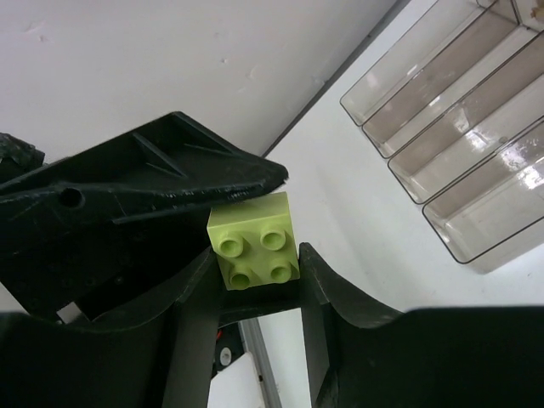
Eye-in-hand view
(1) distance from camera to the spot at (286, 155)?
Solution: 0.672 metres.
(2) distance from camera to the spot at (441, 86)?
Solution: 0.452 metres.
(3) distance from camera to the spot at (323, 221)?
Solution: 0.544 metres.
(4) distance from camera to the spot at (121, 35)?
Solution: 0.547 metres.
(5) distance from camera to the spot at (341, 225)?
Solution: 0.515 metres.
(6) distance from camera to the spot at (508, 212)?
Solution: 0.357 metres.
